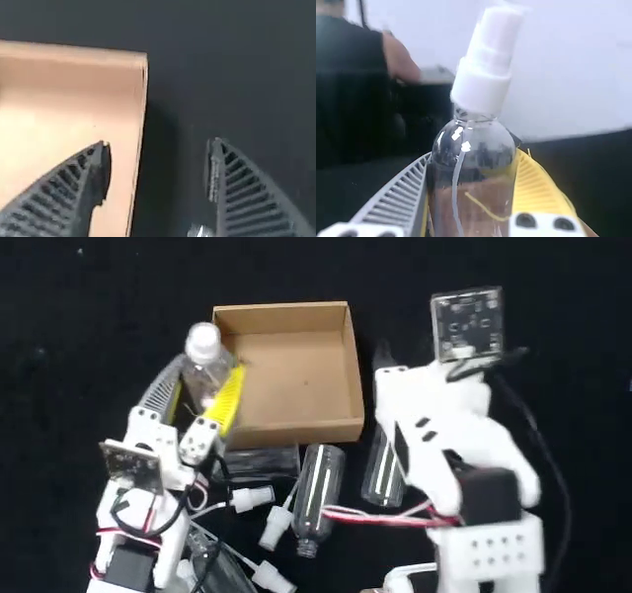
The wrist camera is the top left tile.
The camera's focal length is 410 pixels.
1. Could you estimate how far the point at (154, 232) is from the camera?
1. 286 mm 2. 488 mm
1
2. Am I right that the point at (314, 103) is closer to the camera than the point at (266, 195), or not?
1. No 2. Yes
1
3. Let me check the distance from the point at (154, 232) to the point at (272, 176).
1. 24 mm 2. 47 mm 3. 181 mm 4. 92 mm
4
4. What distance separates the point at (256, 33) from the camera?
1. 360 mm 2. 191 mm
1
